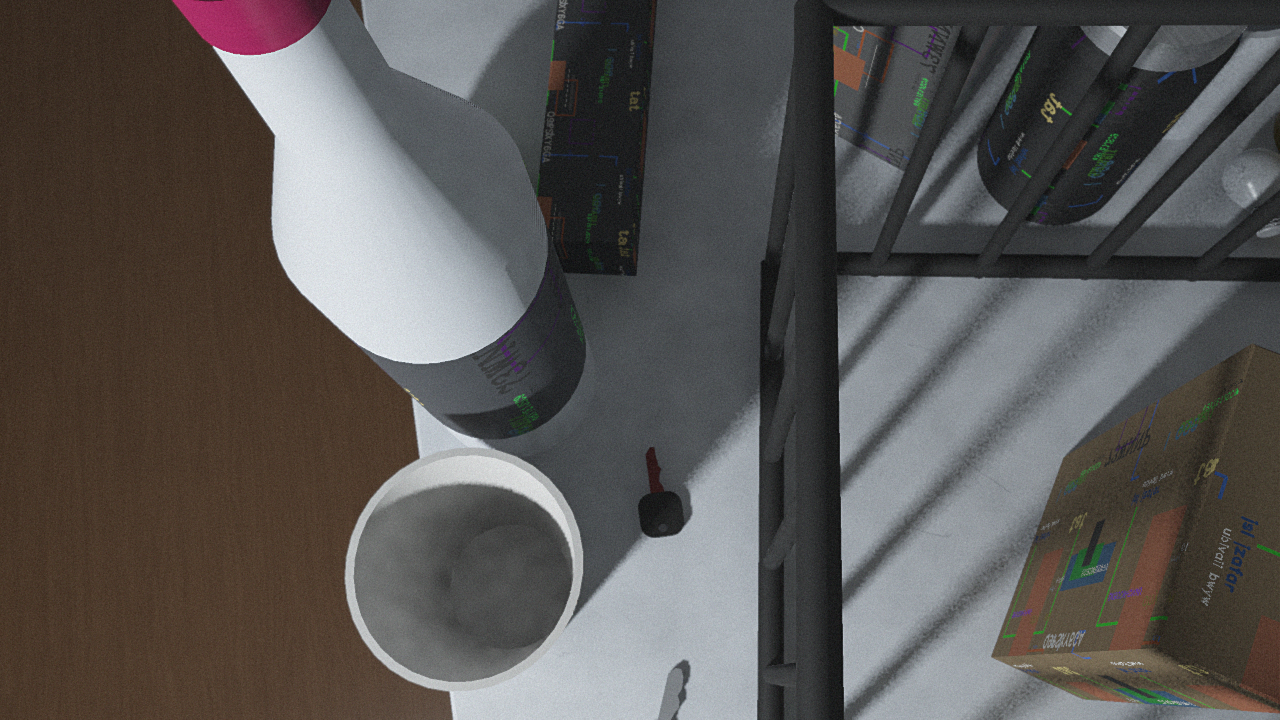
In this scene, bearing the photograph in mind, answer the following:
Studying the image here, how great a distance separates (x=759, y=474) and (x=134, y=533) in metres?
0.934

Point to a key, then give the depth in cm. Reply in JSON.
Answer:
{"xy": [659, 504], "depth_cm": 45.3}

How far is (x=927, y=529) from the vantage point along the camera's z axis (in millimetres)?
446

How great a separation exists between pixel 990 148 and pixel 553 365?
0.753ft

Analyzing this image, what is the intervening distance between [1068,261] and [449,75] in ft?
1.029

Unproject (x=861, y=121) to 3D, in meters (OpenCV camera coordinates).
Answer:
(0.103, -0.111, 0.479)

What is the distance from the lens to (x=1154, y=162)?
1.604 ft

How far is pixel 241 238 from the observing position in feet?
4.062

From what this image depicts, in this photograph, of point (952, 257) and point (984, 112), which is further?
point (984, 112)

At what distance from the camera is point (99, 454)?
1.170 meters

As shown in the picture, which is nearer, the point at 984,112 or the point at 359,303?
the point at 359,303

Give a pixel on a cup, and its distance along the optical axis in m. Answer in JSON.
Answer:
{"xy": [464, 569], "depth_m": 0.449}

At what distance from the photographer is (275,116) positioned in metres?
0.226

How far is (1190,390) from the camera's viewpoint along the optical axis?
328mm

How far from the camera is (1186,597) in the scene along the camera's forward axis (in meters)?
0.275

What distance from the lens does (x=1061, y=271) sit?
18.29 inches

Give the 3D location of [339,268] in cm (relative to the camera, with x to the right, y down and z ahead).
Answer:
(-8.0, -2.4, 27.3)

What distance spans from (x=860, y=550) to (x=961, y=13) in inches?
9.39
